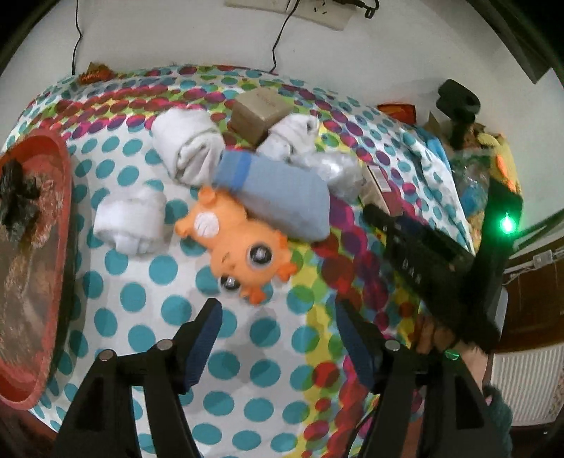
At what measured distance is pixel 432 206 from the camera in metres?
0.28

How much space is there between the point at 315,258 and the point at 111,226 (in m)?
0.17

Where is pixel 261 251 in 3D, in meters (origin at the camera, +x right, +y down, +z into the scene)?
(-0.010, 0.005, 0.128)

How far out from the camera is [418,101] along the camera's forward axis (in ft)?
0.94

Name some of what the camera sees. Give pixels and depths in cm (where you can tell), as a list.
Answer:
- blue-grey sock (282, 190): 14.2 cm
- small brown box (257, 113): 17.8 cm
- crumpled plastic bag (338, 169): 18.5 cm
- red tray (35, 247)
- orange toy (240, 243): 13.2 cm

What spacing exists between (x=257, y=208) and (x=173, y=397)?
119 mm

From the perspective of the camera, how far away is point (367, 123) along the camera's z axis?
0.965ft

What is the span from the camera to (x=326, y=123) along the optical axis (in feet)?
0.86

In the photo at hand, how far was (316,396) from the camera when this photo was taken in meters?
0.15

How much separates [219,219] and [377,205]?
0.17 m

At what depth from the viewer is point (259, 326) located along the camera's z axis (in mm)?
162

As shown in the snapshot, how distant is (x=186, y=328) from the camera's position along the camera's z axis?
0.08m

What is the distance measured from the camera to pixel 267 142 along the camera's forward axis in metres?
0.19

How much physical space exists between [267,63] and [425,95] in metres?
0.30

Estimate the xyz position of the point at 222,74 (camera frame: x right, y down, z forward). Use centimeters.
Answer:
(-8.3, -25.1, 24.3)

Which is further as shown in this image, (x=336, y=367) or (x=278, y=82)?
(x=278, y=82)

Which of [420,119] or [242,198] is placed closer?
[242,198]
